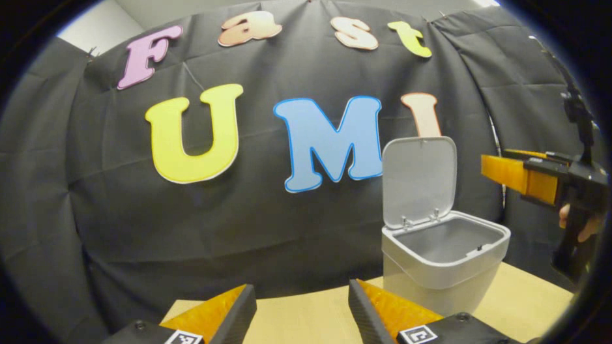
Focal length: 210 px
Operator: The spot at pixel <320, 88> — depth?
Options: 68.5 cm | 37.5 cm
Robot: 68.5 cm
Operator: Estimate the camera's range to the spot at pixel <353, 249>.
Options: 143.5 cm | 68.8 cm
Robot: 68.8 cm
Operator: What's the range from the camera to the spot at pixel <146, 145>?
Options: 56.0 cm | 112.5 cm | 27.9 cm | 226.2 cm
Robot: 56.0 cm
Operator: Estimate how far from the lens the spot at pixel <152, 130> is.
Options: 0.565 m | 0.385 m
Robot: 0.565 m
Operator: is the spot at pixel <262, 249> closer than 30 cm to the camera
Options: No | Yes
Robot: No
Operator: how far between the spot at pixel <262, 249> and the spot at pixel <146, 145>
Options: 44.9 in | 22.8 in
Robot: 22.8 in
